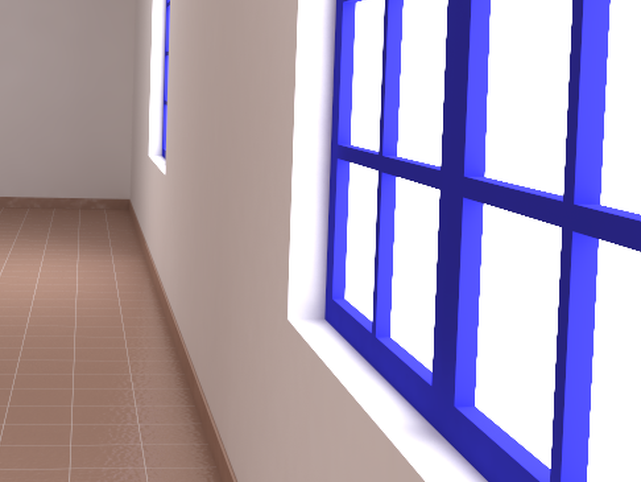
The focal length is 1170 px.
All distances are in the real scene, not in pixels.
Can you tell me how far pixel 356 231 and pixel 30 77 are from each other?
8.77m

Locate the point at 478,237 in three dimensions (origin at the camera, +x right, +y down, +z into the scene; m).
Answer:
(0.23, -0.01, 1.73)

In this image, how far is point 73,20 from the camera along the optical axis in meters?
10.8

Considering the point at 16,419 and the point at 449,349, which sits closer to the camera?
the point at 449,349

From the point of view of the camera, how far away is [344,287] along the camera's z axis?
258 centimetres

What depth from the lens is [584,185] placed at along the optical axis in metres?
1.34

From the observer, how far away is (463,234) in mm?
1723

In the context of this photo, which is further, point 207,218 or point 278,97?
point 207,218

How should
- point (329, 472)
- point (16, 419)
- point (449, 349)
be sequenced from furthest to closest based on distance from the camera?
point (16, 419) → point (329, 472) → point (449, 349)

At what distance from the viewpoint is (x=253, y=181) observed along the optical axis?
124 inches

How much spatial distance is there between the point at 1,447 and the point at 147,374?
3.63 feet

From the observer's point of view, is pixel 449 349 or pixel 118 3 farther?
pixel 118 3

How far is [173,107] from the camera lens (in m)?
5.99

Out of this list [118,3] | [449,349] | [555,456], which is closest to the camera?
[555,456]

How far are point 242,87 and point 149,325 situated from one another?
2.72m

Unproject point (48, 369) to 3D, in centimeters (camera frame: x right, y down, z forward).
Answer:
(-115, 54, 494)

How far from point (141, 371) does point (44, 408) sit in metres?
0.68

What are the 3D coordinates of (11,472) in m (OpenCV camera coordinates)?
(-0.96, 0.72, 3.65)

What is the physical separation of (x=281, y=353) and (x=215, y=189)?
1442 millimetres

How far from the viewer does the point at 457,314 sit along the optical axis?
1.74 m

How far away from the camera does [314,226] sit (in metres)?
2.61

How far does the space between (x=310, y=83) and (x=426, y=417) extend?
0.94 metres

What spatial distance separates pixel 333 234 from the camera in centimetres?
258
